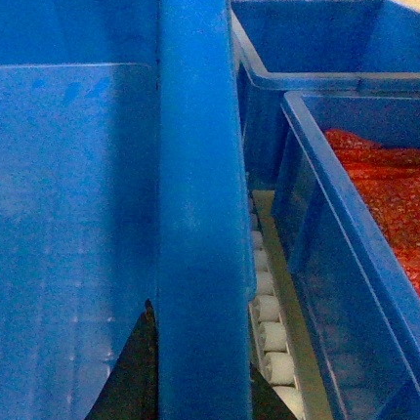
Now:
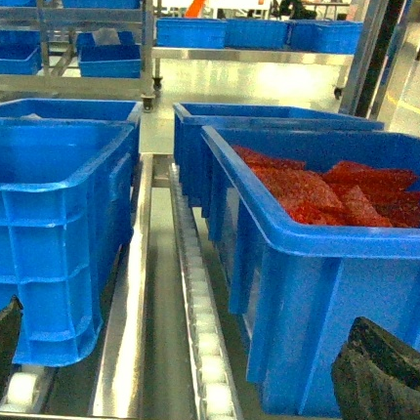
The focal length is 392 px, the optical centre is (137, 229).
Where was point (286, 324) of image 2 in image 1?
out of view
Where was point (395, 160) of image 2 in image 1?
out of view
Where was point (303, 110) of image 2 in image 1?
[405, 20]
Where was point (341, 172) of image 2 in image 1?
out of view
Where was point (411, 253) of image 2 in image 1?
out of view
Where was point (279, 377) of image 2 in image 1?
out of view
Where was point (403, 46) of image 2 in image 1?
out of view
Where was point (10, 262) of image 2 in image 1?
out of view
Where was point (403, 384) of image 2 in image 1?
on the gripper
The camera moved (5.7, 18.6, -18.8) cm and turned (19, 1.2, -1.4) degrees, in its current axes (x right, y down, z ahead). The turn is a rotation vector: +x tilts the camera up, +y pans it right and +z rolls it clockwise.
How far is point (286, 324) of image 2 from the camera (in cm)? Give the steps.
In image 1: out of view, so can't triangulate
Depth by eye ≈ 27.9 cm
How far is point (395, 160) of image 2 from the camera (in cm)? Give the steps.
In image 1: out of view, so can't triangulate
Depth by eye ≈ 66.0 cm
